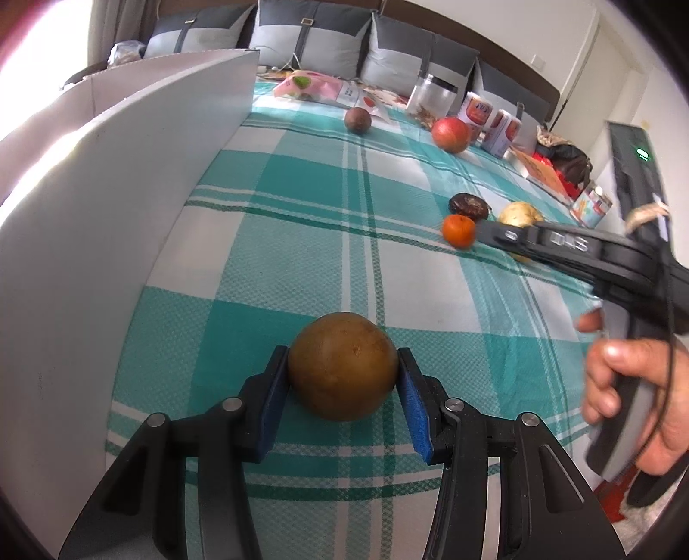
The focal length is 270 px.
Q1. Looking at this photo, is the teal checked cloth near (x=302, y=241) or the round brown fruit near (x=342, y=371) farther from where the picture was taken?
A1. The teal checked cloth.

Q2. Looking at this photo, is the surface at (x=135, y=224) or the small orange near (x=459, y=231) farther from where the picture was taken?
A2. The small orange near (x=459, y=231).

Q3. Looking at this photo, is the surface at (x=470, y=206) or the surface at (x=368, y=339) farther from where the picture was taken?
A3. The surface at (x=470, y=206).

Q4. Looking at this photo, is the surface at (x=379, y=125) or the surface at (x=225, y=216) farther from where the picture was taken?
A4. The surface at (x=379, y=125).

